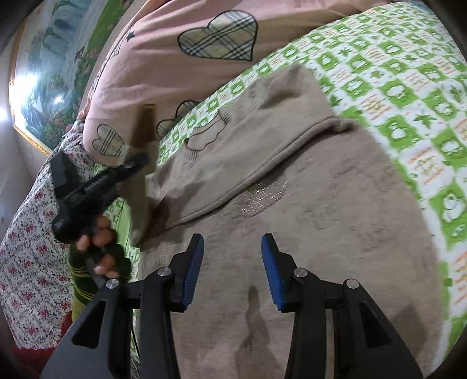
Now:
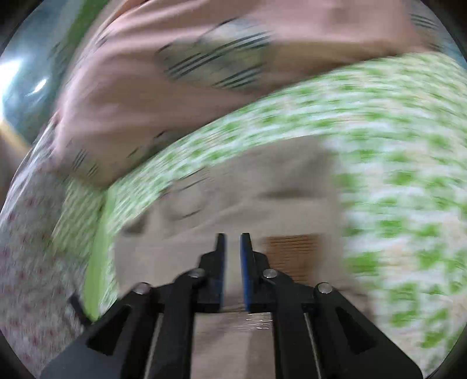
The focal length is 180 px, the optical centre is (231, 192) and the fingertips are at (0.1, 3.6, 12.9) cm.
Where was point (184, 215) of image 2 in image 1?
[203, 146]
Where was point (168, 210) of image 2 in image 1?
[190, 149]
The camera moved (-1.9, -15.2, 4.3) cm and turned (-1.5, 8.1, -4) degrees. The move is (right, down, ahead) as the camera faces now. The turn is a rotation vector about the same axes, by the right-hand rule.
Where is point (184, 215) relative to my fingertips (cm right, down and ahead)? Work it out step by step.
In image 1: (203, 146)
Lens distortion: small
Without the rotation = (203, 146) rotated by (1.5, -8.1, 4) degrees = (180, 137)
Disparity in y = 137 - 215 = -78 px
Pixels from centre = 137 - 192 = -55 px
Depth = (focal length * move down - pixels from centre * move ahead) / disparity = (180 * (-15.2) - (-55) * 4.3) / (-78) = (-2736 - (-236.5)) / (-78) = -2499.5 / (-78) = 32.0 cm
Right of the camera ~ -8.7 cm
Down from the camera ~ 4.2 cm
From the fingertips = (right, down, depth) - fingertips = (-8.7, 4.2, 32.0) - (0.1, 3.6, 12.9) = (-8.8, 0.6, 19.1) cm
Between the fingers? no
